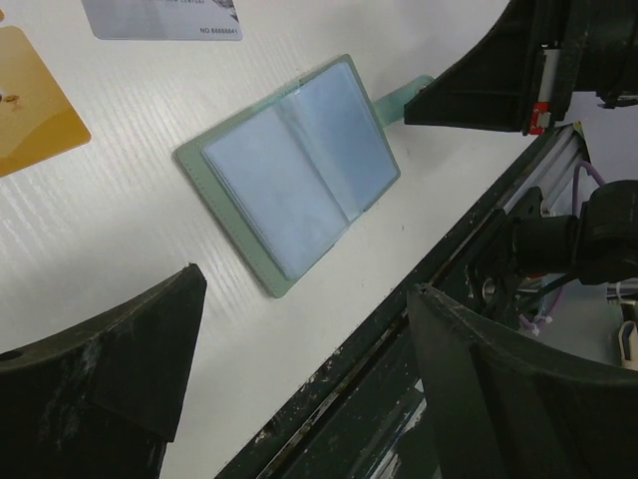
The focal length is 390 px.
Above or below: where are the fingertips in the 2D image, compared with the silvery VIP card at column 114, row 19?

Below

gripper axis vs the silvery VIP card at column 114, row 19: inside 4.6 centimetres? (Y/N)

N

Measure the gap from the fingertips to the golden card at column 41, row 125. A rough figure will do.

About 14 centimetres

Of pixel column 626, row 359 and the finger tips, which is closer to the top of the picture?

The finger tips

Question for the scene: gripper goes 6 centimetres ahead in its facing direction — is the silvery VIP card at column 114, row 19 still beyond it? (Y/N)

Y

